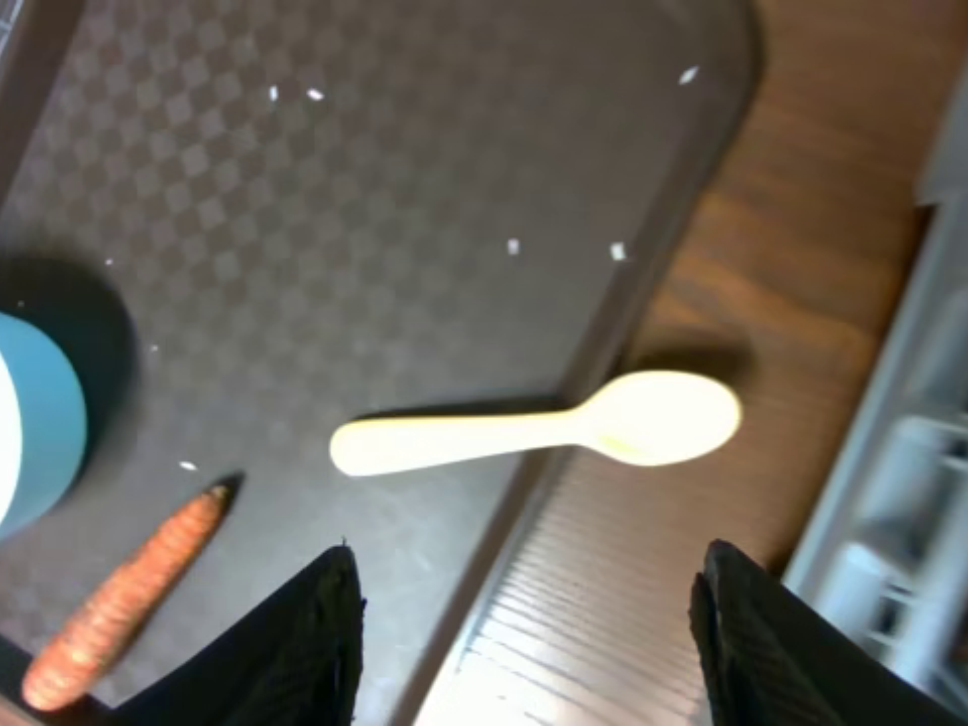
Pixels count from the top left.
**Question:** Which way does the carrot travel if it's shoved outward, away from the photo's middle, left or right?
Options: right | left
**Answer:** left

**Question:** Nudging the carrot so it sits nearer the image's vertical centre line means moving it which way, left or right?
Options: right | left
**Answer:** right

